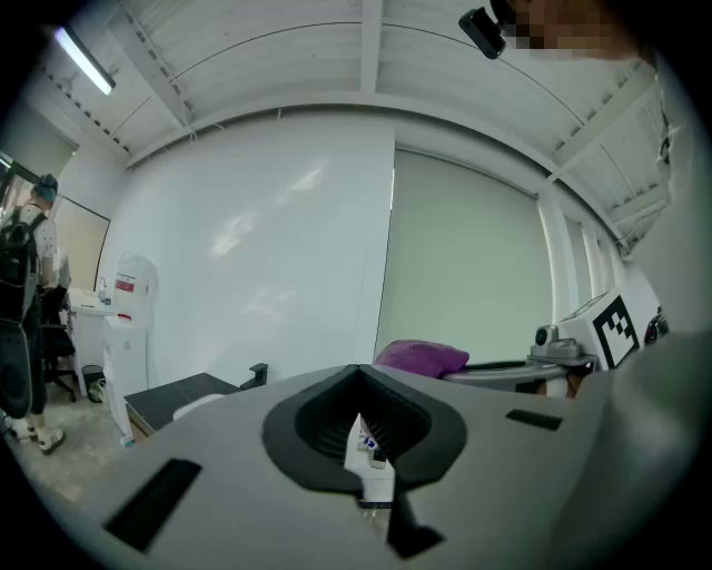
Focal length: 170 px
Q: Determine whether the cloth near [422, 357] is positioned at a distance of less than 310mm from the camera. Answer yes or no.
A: Yes
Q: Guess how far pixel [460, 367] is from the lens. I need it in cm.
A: 13.6cm
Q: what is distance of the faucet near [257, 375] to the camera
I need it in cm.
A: 65.1cm
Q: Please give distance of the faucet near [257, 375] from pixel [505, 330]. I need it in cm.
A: 153.9cm
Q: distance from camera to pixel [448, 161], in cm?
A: 113.2cm
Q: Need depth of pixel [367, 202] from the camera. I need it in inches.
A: 34.2in
